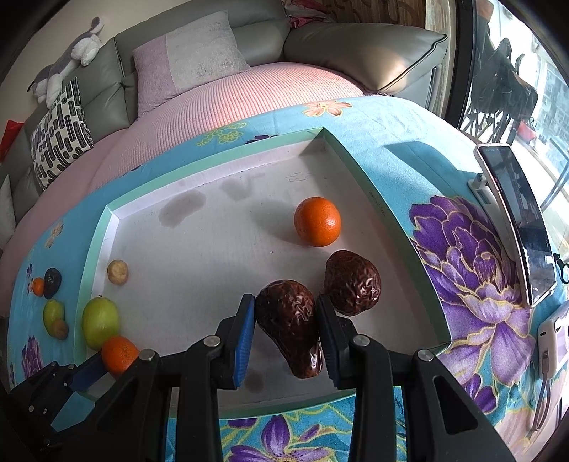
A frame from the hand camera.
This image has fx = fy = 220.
From the image, the width of the large orange at pixel (317,217) is estimated at 33 millimeters.
Relative to the camera, the large orange at pixel (317,217) sits at a depth of 141 millimeters.
Measured from the camera, the small tan fruit at pixel (117,270) is 164 millimeters away.
Between the small tan fruit at pixel (117,270) and the large orange at pixel (317,217), the distance is 187 millimeters.
